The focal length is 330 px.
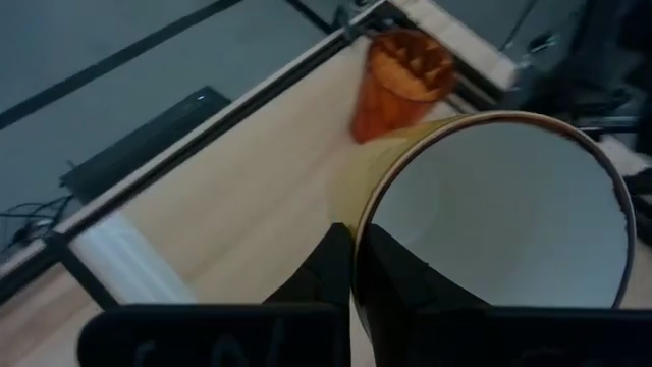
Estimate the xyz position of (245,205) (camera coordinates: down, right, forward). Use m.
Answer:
(0.019, -0.086, 0.339)

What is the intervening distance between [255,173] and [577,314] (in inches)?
13.26

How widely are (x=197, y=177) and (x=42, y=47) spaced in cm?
176.6

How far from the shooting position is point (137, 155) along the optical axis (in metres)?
0.85

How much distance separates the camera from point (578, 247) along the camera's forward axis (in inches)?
5.03

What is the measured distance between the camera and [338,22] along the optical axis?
0.67 m

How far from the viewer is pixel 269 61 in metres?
1.75

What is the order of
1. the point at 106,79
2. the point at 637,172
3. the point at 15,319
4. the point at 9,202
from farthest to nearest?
the point at 106,79 → the point at 9,202 → the point at 637,172 → the point at 15,319

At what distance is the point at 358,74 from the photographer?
42.8 centimetres

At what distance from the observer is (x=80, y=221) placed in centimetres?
42.9

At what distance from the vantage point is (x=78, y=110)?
1.42m

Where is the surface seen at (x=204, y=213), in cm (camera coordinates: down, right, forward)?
(2.7, -12.4, 32.9)

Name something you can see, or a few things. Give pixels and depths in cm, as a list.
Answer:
- shelf (245, 194): 34.3 cm
- white mug (499, 214): 13.3 cm

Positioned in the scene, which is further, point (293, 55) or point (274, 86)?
point (293, 55)

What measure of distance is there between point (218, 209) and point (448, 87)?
10.40 inches

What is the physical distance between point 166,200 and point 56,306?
0.23 metres

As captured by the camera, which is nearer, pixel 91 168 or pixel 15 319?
pixel 15 319

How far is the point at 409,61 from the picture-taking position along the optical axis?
34.1cm
